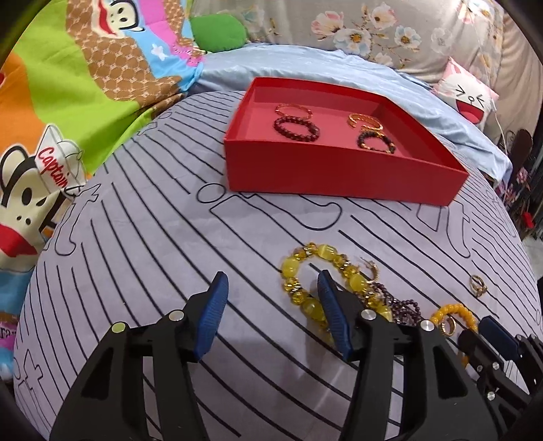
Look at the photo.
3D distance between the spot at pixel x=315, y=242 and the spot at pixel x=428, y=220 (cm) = 12.7
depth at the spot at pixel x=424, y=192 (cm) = 16.2
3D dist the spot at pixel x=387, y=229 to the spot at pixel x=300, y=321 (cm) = 10.5
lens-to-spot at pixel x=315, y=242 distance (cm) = 14.6
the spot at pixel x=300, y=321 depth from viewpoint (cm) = 11.1
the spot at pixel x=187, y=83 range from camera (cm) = 39.4
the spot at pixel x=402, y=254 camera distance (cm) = 14.1
